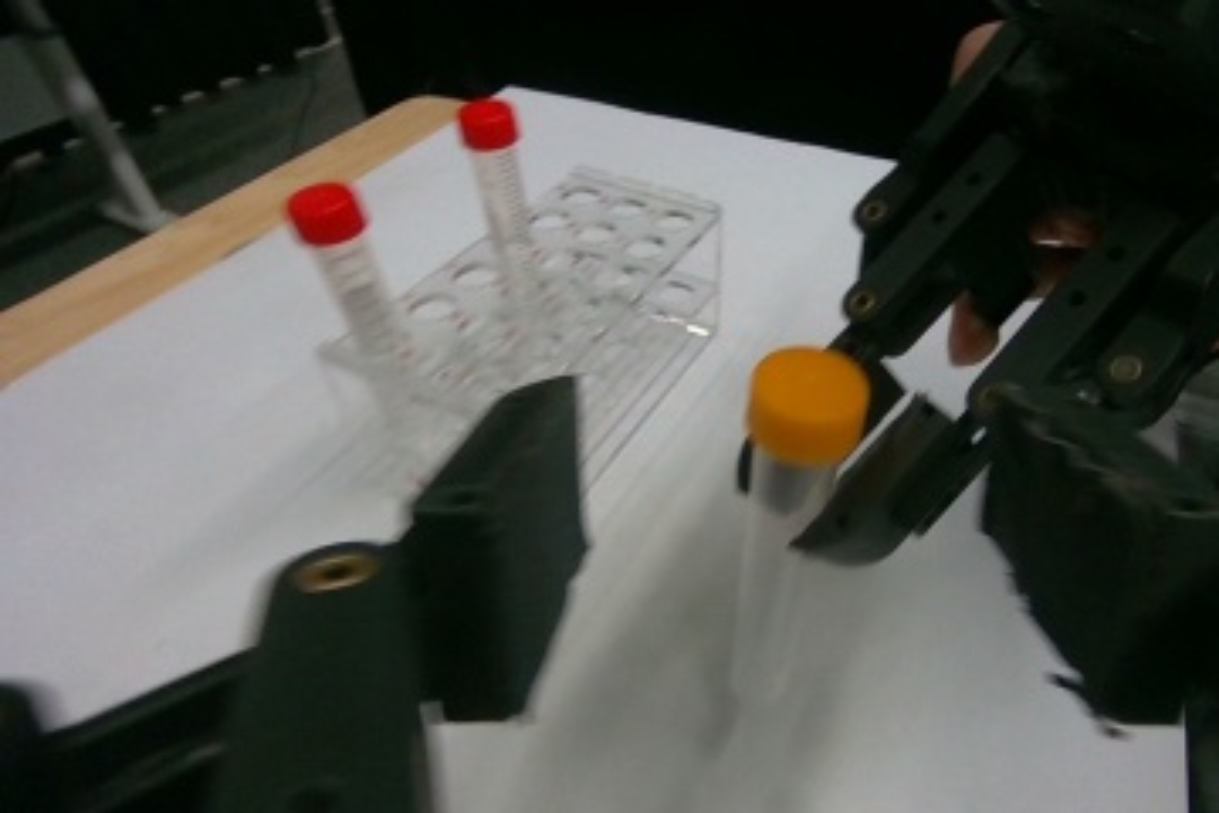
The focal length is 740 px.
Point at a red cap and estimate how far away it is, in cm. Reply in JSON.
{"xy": [326, 215], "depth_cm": 21.2}
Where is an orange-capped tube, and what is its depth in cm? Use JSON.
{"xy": [810, 381], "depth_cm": 13.0}
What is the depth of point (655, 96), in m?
1.136
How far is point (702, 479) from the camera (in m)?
0.306
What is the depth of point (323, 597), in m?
0.065
